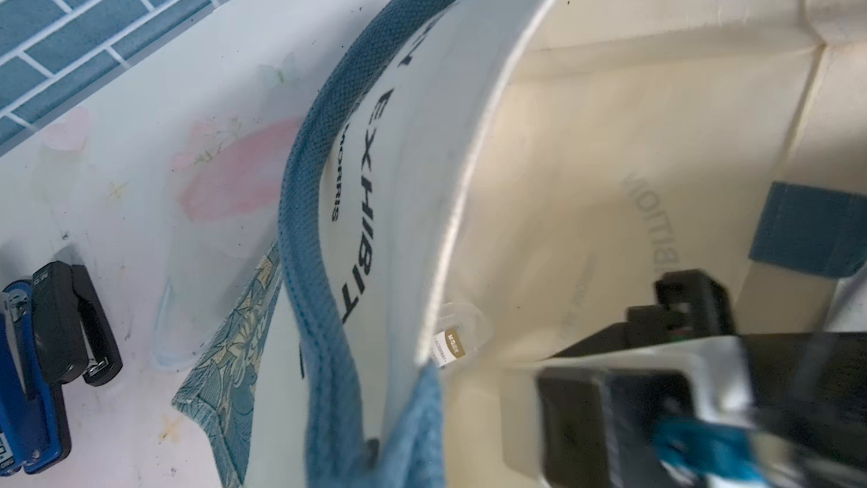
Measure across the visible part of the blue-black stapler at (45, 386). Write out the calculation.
True size ≈ 15.7 cm
Edge pixels: (8, 285), (69, 450)
Size in the image = √((69 - 8)² + (450 - 285)²) = 176 px
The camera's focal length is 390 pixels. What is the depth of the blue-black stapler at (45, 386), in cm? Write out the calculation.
Distance = focal length × true size / size in the image = 390 × 15.7 / 176 = 34.8 cm
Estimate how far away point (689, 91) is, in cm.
19.6
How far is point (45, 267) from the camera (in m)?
0.339
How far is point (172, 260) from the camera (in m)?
0.362
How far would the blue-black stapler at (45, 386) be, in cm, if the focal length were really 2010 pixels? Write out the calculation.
Distance = focal length × true size / size in the image = 2010 × 15.7 / 176 = 179.3 cm
